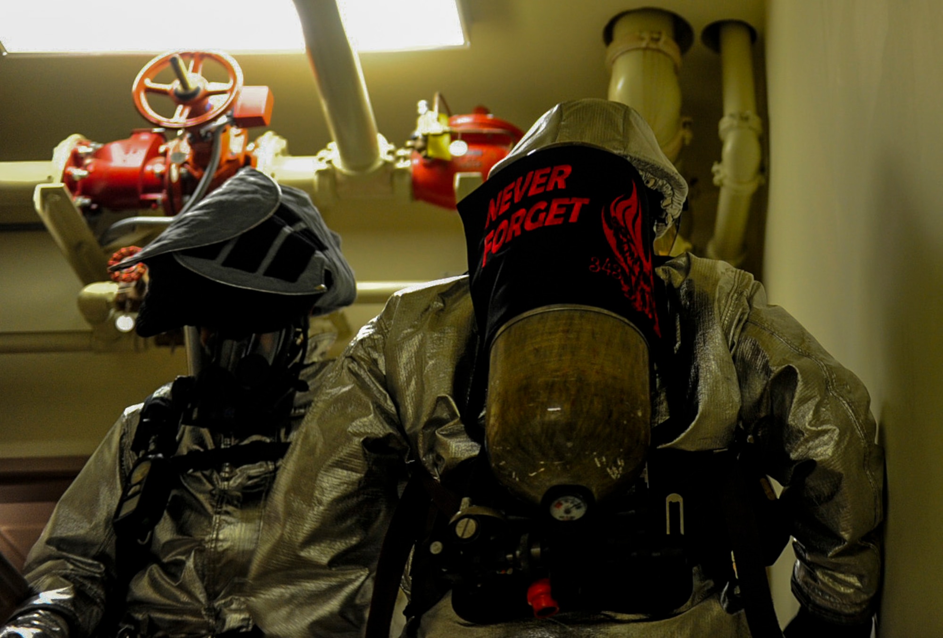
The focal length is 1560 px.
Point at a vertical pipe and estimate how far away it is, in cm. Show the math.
Location: (734, 138)
Edge pixels: (732, 263), (734, 20)
Size in pixels = √((734 - 732)² + (263 - 20)²) = 243 px
Physical size ≈ 51.6 cm
Distance from the camera = focal length × physical size / size in pixels = 1560 × 51.6 / 243 = 331.3 cm
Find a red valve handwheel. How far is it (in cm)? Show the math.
Location: (190, 99)
Edge pixels: (133, 97), (241, 80)
Size in pixels = √((241 - 133)² + (97 - 80)²) = 109 px
Physical size ≈ 23.4 cm
Distance from the camera = focal length × physical size / size in pixels = 1560 × 23.4 / 109 = 334.9 cm
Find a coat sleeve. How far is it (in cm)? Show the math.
Location: (814, 458)
Edge pixels: (757, 282), (862, 619)
Size in pixels = √((862 - 757)² + (619 - 282)²) = 353 px
Physical size ≈ 43.8 cm
Distance from the camera = focal length × physical size / size in pixels = 1560 × 43.8 / 353 = 193.6 cm
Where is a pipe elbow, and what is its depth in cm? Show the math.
Location: (739, 153)
Edge pixels: (737, 190), (743, 113)
Size in pixels = √((743 - 737)² + (190 - 113)²) = 77 px
Physical size ≈ 16.2 cm
Distance from the camera = focal length × physical size / size in pixels = 1560 × 16.2 / 77 = 328.2 cm
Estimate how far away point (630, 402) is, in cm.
178.4
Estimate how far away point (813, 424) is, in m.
1.924
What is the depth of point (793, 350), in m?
1.982
